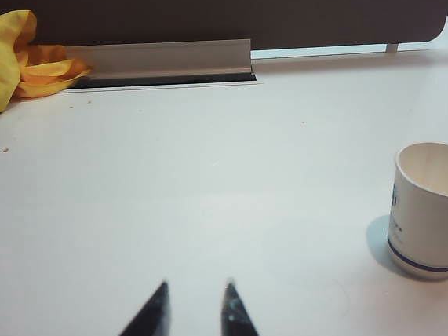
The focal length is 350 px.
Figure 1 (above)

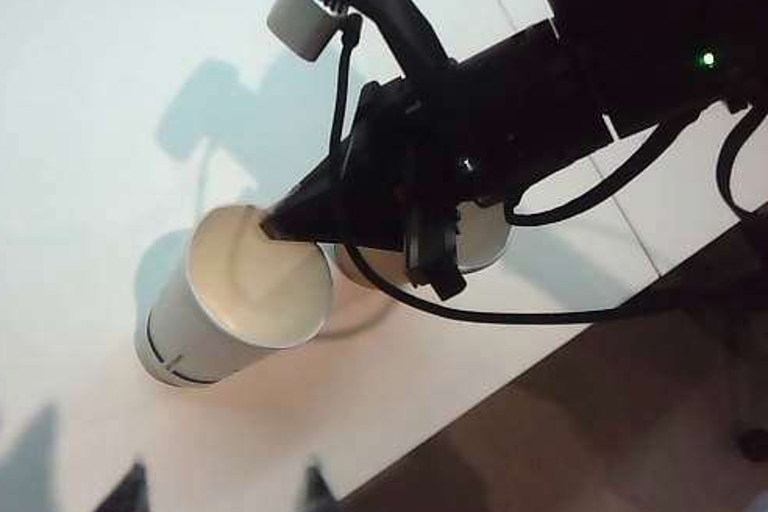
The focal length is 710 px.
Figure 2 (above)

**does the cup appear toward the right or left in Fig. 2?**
Left.

